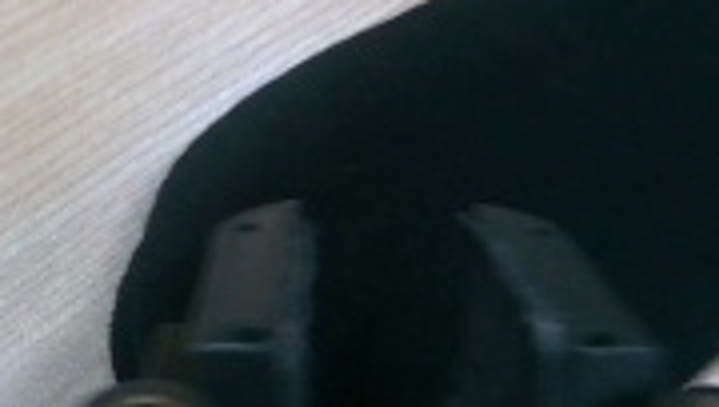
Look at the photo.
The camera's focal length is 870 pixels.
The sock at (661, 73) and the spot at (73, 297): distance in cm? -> 11.3 cm
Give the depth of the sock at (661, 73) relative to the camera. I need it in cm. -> 16.7 cm
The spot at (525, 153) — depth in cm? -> 14.6 cm
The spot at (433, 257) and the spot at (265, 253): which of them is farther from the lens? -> the spot at (433, 257)
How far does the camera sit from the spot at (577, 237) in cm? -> 14.0 cm
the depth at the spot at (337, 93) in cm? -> 14.4 cm
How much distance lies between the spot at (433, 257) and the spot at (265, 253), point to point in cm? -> 4.1 cm
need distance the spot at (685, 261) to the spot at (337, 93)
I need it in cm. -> 6.2 cm
